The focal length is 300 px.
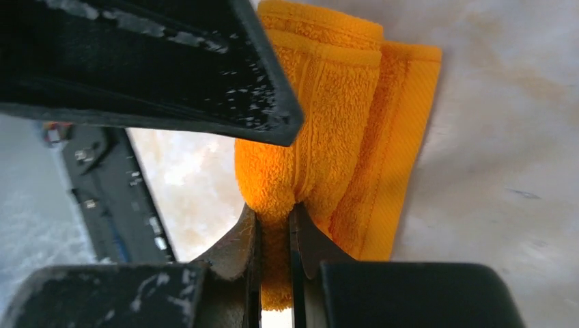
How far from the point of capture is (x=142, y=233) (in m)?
0.260

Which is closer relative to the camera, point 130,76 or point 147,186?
point 130,76

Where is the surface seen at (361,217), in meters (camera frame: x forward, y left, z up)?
(0.140, -0.034, -0.025)

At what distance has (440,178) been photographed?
0.131 metres

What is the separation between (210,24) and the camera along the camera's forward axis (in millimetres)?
68

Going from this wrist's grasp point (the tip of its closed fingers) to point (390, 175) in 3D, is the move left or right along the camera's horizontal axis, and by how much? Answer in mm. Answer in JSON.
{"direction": "right", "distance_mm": 50}

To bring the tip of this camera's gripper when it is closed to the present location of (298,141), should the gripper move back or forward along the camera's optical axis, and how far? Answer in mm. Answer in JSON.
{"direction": "back", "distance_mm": 36}

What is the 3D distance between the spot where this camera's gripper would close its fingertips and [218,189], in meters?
0.073

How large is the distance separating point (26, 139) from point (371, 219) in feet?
1.464

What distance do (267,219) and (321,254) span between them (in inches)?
1.47

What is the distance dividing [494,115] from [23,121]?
496 millimetres

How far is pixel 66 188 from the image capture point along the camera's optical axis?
318 millimetres

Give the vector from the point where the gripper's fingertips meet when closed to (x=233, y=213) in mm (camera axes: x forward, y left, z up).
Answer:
(52, 35, -12)

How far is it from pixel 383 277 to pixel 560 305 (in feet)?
0.429

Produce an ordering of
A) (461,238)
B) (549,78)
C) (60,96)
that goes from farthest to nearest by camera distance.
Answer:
1. (461,238)
2. (549,78)
3. (60,96)

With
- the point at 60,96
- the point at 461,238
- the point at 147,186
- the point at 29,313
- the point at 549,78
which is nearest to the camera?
the point at 29,313

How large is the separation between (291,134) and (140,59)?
0.044m

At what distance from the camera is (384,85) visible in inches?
5.08

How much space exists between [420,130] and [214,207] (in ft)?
0.473

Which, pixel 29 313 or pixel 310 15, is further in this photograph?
pixel 310 15

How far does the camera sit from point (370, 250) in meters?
0.142

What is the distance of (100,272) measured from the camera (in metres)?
0.033

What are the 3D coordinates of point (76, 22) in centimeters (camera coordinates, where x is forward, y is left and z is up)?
(6.0, 4.4, 3.0)

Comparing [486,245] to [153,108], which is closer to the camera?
[153,108]

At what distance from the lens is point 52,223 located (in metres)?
0.353

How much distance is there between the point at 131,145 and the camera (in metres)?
0.259

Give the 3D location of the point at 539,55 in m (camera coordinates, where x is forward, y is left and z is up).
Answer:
(0.108, -0.093, 0.041)
